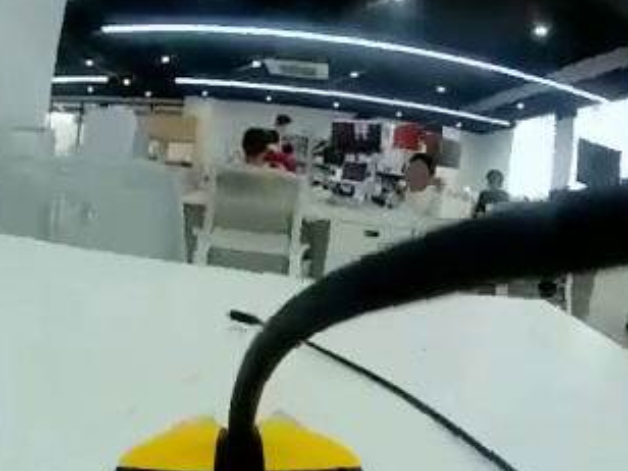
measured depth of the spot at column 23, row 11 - 2.154 m
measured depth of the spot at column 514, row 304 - 0.705 m
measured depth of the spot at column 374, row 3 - 4.085 m
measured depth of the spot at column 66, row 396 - 0.255 m
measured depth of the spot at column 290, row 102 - 5.423 m
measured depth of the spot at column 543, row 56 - 4.608 m
